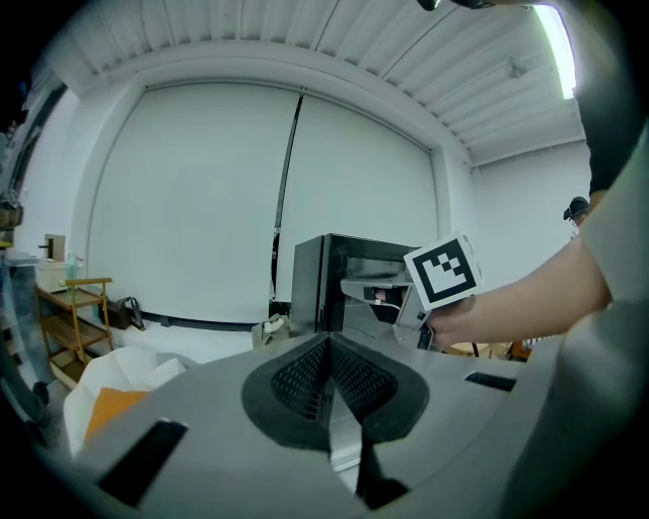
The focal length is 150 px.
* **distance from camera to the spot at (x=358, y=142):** 48 inches
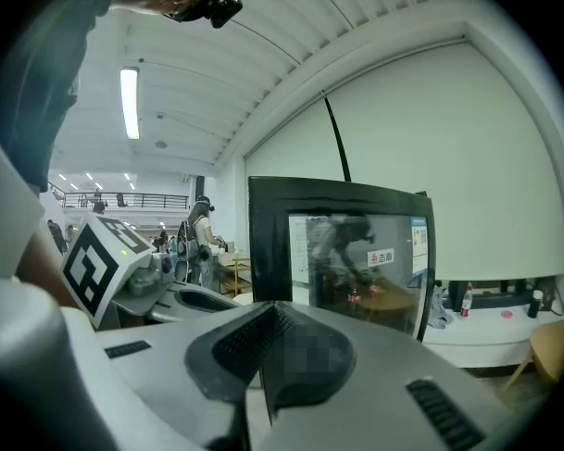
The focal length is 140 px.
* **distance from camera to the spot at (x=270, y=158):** 74 inches
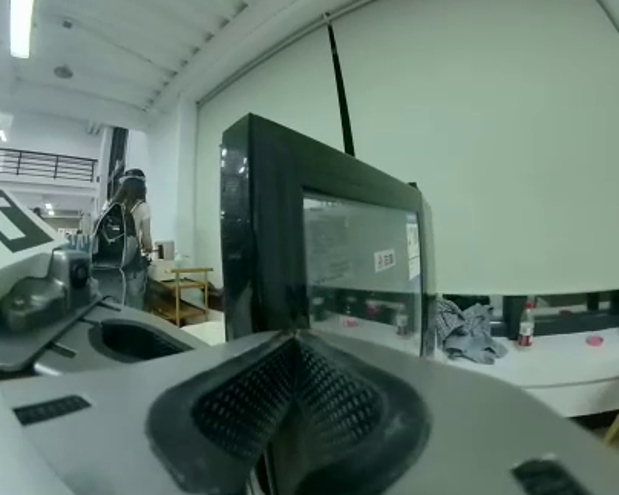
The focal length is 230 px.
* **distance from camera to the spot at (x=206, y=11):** 48 inches
